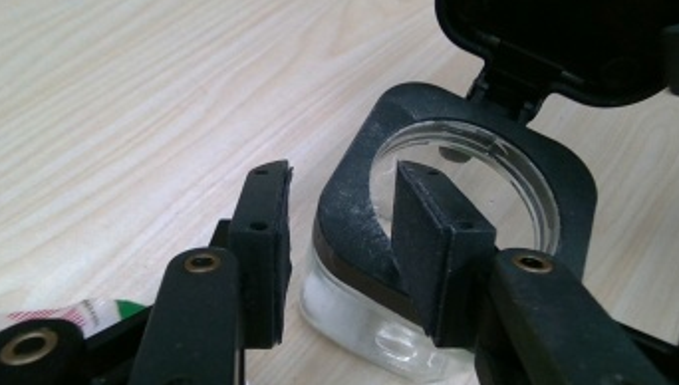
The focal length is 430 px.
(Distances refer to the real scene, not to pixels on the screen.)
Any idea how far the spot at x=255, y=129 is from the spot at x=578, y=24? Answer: About 15.3 cm.
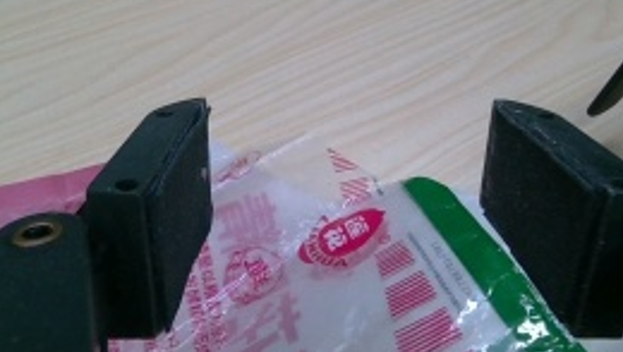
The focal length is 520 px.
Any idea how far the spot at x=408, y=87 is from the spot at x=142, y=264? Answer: About 21.8 cm.
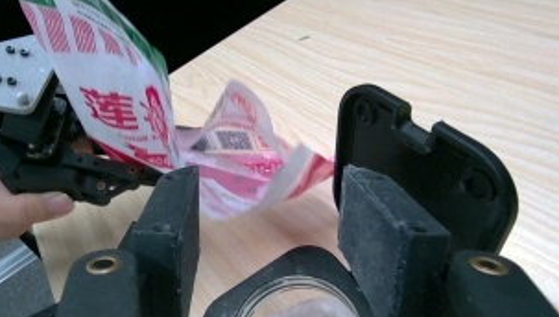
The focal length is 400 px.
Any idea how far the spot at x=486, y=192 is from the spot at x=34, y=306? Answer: About 131.5 cm.
